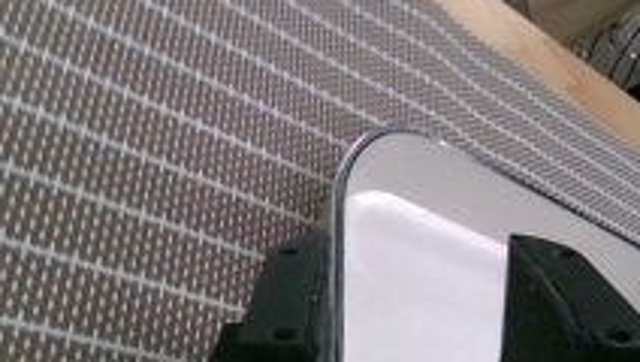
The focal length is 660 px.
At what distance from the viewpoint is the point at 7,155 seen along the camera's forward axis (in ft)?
0.377

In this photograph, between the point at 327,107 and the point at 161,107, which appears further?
the point at 327,107

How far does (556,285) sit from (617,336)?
0.012 meters

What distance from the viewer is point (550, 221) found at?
0.184m

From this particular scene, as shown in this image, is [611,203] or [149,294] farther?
[611,203]

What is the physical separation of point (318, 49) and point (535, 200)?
0.072m

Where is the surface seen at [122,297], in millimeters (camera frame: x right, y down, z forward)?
(-34, 20, 115)

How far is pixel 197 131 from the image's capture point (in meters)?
0.142

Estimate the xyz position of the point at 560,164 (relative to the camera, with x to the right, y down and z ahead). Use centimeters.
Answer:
(8.7, -0.6, 23.3)

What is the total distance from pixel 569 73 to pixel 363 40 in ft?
0.396

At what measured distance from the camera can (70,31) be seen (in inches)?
5.30

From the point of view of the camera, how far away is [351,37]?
0.190 m

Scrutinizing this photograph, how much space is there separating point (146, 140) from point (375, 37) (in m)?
0.088

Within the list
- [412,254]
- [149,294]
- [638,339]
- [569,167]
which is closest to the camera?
[638,339]

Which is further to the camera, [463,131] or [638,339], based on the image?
[463,131]

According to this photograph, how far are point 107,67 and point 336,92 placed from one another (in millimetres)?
61

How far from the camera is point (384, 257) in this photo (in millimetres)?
157

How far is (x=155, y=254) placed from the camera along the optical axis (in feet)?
0.401

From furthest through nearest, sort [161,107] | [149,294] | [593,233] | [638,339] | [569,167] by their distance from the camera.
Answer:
1. [569,167]
2. [593,233]
3. [161,107]
4. [149,294]
5. [638,339]

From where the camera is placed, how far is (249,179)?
0.144 meters

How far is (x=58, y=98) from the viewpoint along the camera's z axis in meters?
0.126

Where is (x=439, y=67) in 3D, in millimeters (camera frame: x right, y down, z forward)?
(38, -36, 212)

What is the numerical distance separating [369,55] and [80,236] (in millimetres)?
105
